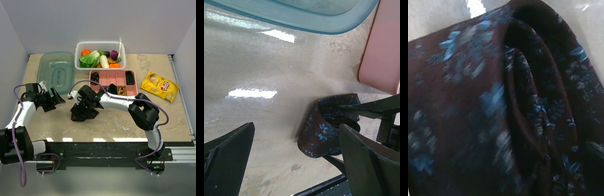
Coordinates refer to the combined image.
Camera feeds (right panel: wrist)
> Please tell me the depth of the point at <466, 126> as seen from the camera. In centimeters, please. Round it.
10 cm
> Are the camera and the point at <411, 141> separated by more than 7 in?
nope
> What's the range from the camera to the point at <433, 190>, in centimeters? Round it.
11 cm
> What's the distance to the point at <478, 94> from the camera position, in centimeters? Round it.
10 cm
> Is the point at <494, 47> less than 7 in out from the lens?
yep
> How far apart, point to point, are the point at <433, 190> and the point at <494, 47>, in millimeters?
57 mm
